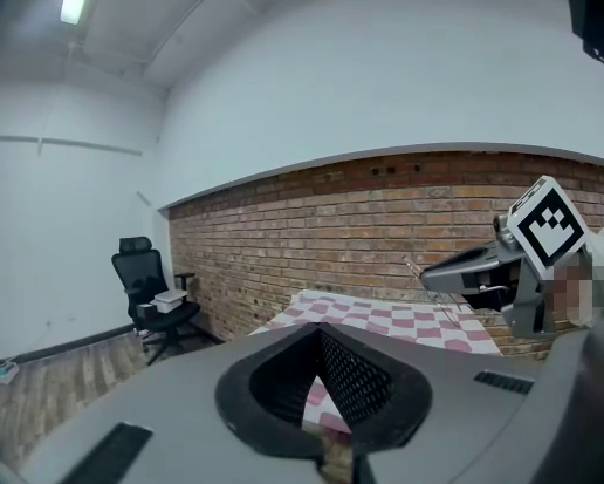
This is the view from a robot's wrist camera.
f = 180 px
- camera range to point (240, 307): 53.0 inches.
- camera-nearest of point (292, 256) and point (211, 300): Point (292, 256).
- sensor-to-point (439, 176) distance: 24.5 inches.
- far object point (409, 125) vs point (309, 306): Point (309, 306).
- distance camera to point (450, 324): 19.7 inches.
